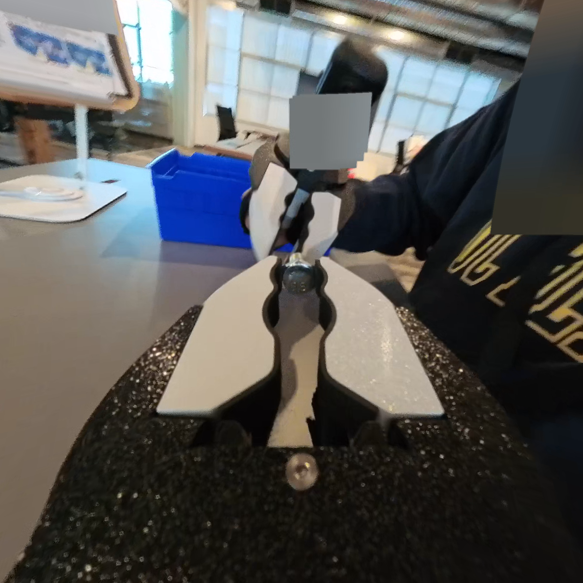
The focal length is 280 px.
Input: As seen in the photo, which lies farther from the camera: the blue plastic bin at (x=201, y=199) or the silver bolt at (x=297, y=280)? Reply in plain English.
Output: Looks like the blue plastic bin.
Input: Can you see whether the surface at (x=229, y=136) or the grey table at (x=59, y=288) is farther from the camera? Reply in plain English.
Output: My answer is the surface at (x=229, y=136).
Input: depth from camera for the surface at (x=134, y=561)
[centimetres] Reply in plain English.
Output: It's 4.2 cm away.
Input: What's the depth of the surface at (x=162, y=346) in this frame in centimetres? Reply in plain English.
Output: That's 8.1 cm.
